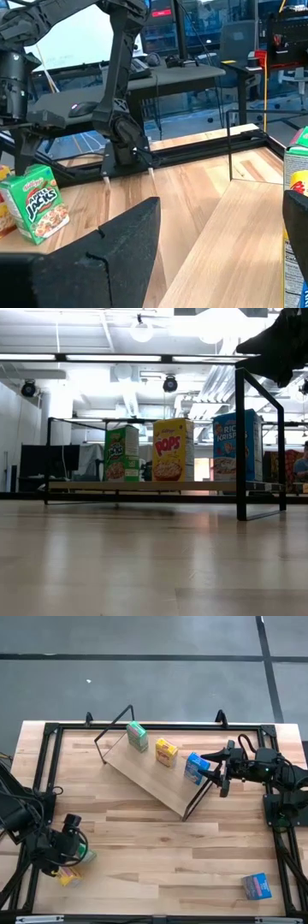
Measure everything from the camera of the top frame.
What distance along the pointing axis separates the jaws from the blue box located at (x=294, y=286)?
0.101 metres.
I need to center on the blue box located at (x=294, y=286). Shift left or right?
Right.
